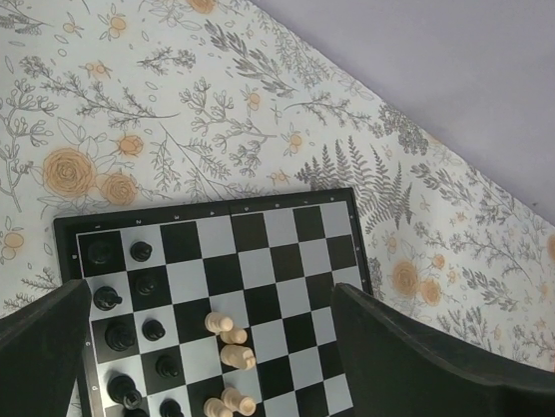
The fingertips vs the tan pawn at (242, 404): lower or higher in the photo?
higher
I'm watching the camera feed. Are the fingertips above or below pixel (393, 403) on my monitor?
above
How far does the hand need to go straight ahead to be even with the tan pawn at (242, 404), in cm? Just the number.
2.8
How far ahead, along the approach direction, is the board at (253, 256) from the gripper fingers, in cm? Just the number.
14.5
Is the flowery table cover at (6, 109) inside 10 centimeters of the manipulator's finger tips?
nope
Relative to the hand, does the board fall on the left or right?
right
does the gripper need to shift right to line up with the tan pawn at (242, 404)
yep
